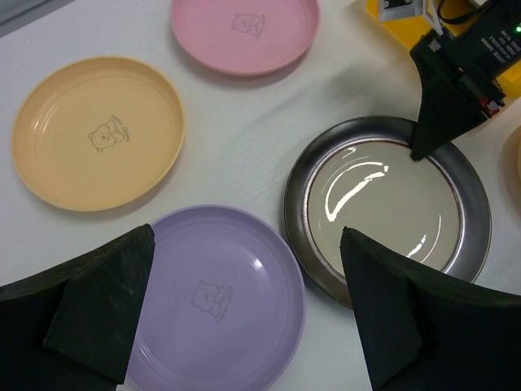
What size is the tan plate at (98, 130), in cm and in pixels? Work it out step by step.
Physical size: about 19.4 cm
Opposite edges: (12, 133), (183, 133)
Size in the image = 183 - 12 = 171 px
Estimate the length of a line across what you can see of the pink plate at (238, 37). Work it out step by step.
Physical size: about 17.9 cm
Opposite edges: (177, 37), (314, 37)
Size in the image = 314 - 177 = 137 px
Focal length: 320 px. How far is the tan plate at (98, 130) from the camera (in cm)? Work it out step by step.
Depth = focal length * physical size / size in the image = 320 * 19.4 / 171 = 36.3 cm
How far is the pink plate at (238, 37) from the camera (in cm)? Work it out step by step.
Depth = focal length * physical size / size in the image = 320 * 17.9 / 137 = 41.8 cm
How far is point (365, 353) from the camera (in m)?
0.115
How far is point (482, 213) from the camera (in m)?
0.355
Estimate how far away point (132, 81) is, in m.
0.403
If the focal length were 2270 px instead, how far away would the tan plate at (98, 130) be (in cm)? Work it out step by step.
Depth = focal length * physical size / size in the image = 2270 * 19.4 / 171 = 257.5 cm
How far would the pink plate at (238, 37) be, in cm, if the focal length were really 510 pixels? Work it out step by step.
Depth = focal length * physical size / size in the image = 510 * 17.9 / 137 = 66.6 cm
